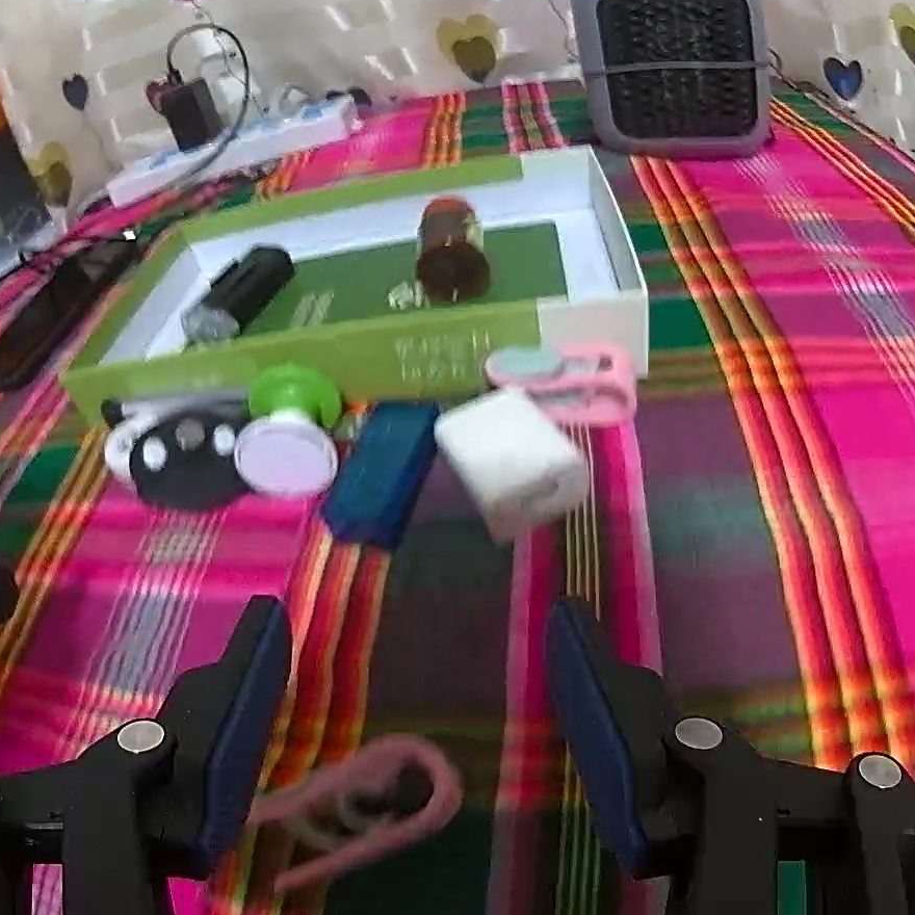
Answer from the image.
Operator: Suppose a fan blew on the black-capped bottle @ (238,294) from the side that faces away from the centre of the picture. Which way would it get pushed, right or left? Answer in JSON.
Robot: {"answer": "right"}
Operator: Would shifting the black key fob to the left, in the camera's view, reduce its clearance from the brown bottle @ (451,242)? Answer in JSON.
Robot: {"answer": "no"}
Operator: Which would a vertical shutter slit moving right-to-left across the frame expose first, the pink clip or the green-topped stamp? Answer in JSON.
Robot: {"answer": "the pink clip"}
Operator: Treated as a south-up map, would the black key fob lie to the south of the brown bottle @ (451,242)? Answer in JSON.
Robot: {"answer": "no"}
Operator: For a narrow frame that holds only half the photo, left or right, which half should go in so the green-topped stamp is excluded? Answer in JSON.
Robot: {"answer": "right"}
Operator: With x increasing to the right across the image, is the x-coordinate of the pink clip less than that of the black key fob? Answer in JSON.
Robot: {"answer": "no"}
